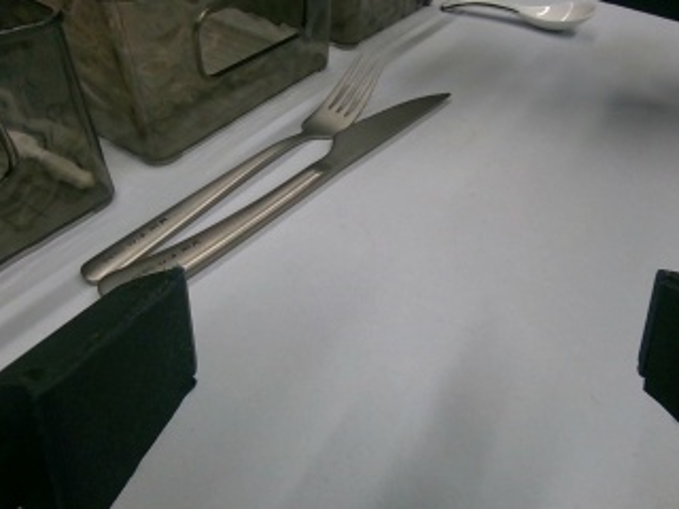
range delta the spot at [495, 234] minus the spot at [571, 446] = 2.6 inches.
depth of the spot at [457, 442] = 5.8 inches.
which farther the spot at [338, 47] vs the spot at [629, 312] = The spot at [338, 47].
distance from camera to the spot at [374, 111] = 11.1 inches.
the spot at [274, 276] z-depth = 7.5 inches.
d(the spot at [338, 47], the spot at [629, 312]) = 10.2 inches.
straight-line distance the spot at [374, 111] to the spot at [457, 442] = 7.9 inches.
